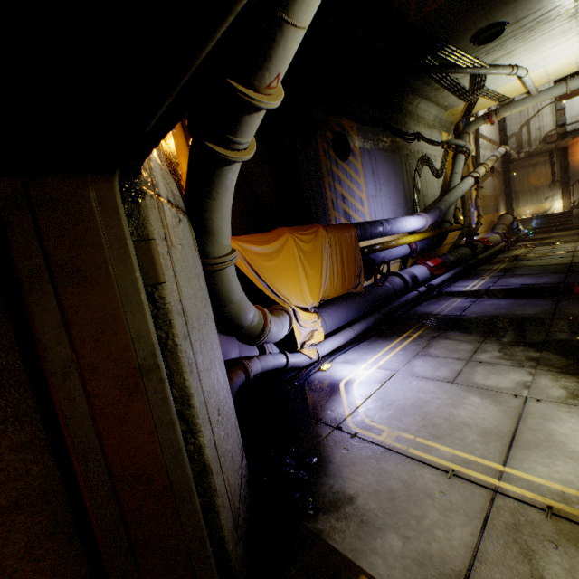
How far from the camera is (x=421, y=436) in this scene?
9.45 feet

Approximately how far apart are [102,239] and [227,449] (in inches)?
63.6

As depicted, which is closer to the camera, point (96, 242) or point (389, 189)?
point (96, 242)

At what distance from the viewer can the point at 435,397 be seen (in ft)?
11.4

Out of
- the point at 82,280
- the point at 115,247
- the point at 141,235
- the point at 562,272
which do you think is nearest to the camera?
the point at 82,280

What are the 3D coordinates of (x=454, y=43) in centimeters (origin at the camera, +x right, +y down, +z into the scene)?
(493, -734, 865)

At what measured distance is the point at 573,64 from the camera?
11477 millimetres

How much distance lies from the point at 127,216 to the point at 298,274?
4.20 metres

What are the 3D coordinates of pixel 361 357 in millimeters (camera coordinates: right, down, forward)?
(1253, 1190, 5043)

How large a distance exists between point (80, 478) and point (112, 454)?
0.11 meters

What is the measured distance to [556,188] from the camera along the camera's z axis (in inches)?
857

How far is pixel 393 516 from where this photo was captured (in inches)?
83.7

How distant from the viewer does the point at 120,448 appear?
109 centimetres

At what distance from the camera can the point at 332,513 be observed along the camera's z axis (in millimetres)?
2242

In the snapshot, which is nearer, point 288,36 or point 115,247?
point 115,247

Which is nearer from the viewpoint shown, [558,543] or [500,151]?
[558,543]

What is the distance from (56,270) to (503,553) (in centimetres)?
279

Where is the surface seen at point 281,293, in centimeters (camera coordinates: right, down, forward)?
(-13, 7, 490)

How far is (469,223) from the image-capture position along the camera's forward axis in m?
16.5

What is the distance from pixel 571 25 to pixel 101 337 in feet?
48.2

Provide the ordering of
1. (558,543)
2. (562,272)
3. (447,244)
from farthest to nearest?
(447,244), (562,272), (558,543)

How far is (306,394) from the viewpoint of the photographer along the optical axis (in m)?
4.13

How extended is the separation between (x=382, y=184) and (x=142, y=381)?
34.9ft
